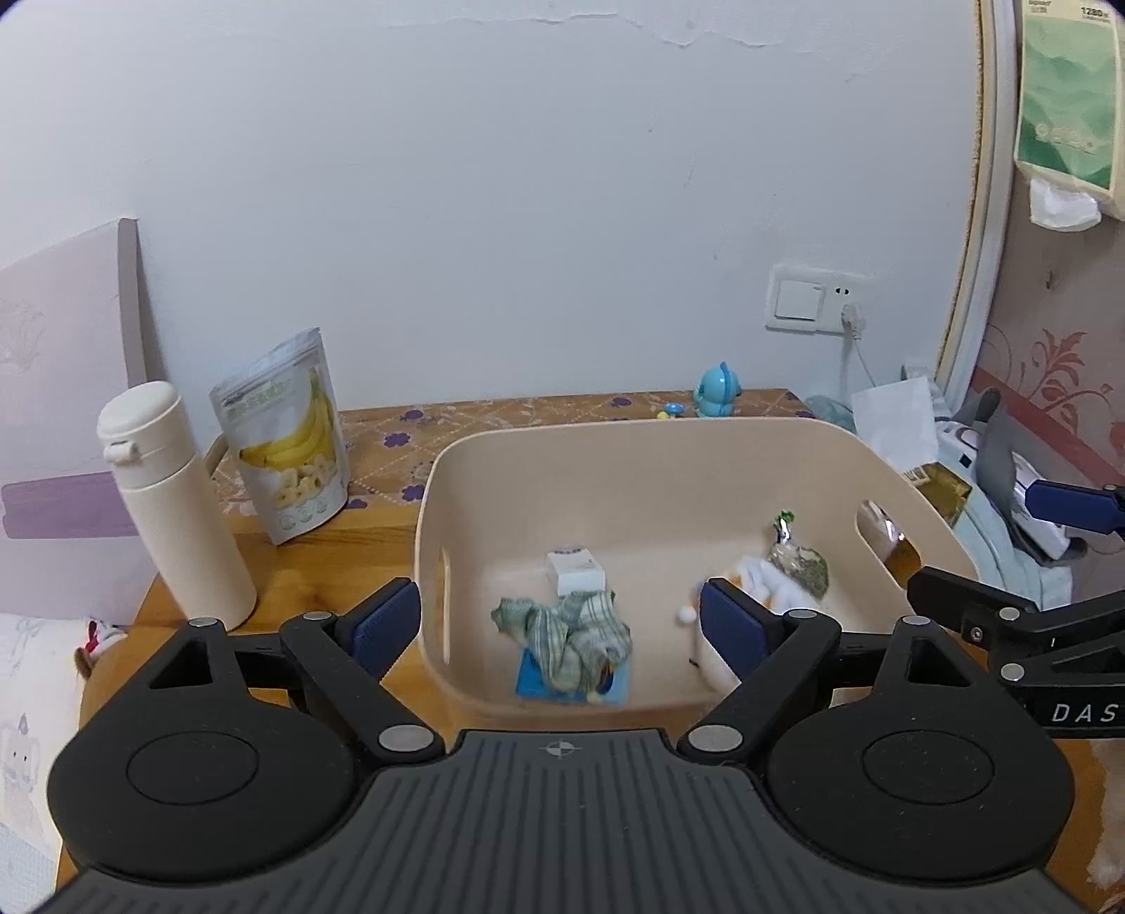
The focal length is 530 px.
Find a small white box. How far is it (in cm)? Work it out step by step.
Position in the image: (575, 571)
Opposite edges: (553, 575), (601, 568)
Apparent span = √((601 − 553)² + (575 − 568)²) = 49 px
True span ≈ 3.2 cm
Distance from the camera = focal length × true span ÷ apparent span = 530 × 3.2 ÷ 49 = 34.6 cm
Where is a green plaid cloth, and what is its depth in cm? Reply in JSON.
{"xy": [570, 637], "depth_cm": 27.8}
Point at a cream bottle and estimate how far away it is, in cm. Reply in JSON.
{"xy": [176, 507], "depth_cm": 25.7}
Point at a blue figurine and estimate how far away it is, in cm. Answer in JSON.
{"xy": [718, 391], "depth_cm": 56.4}
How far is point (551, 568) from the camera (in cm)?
36.8
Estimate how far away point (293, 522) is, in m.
0.400
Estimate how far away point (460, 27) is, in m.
0.391
